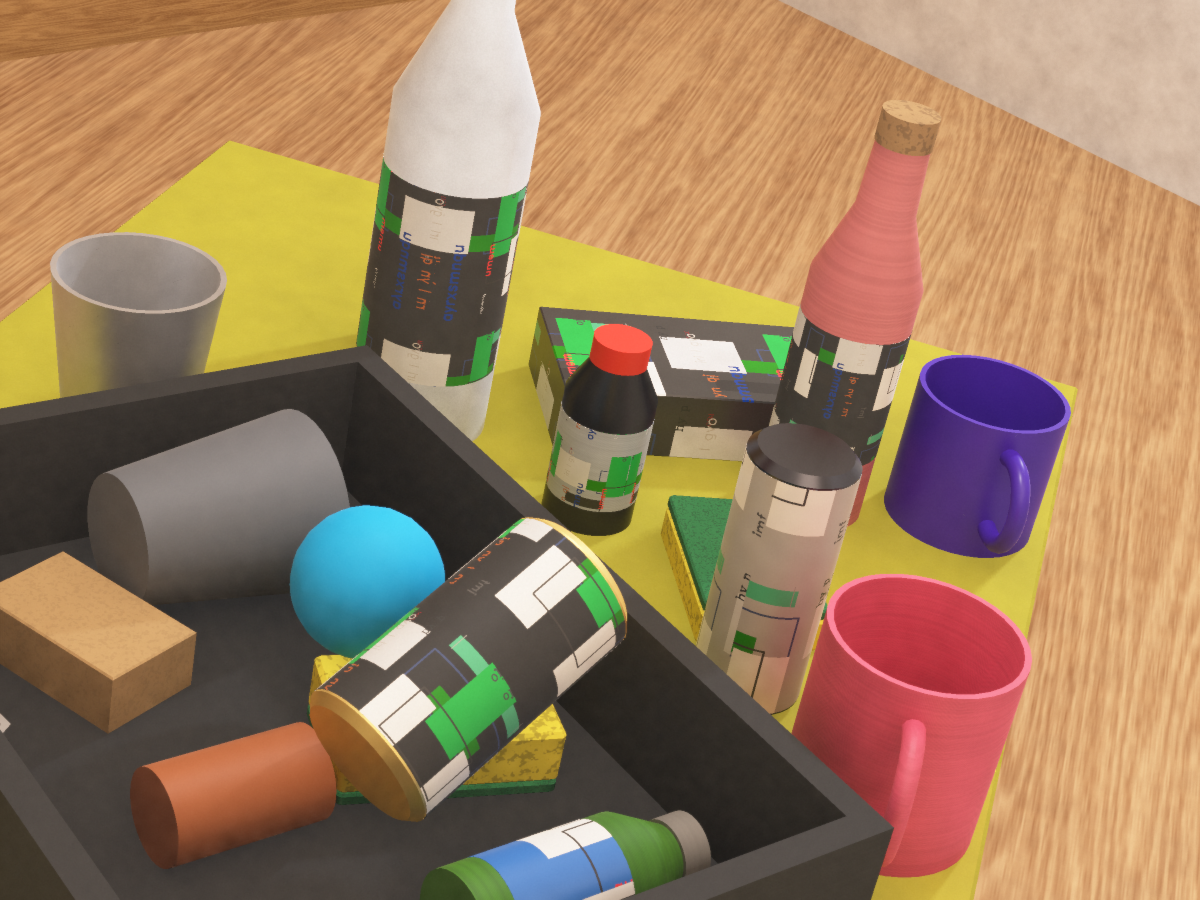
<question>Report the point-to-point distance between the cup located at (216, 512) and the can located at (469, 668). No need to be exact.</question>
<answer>about 7 in</answer>
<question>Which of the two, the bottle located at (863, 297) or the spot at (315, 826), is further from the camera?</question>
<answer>the bottle located at (863, 297)</answer>
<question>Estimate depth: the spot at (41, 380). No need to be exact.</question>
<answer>about 47 in</answer>
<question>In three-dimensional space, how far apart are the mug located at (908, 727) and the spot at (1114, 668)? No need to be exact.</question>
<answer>about 70 in</answer>
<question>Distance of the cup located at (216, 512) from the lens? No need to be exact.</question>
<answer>about 39 in</answer>
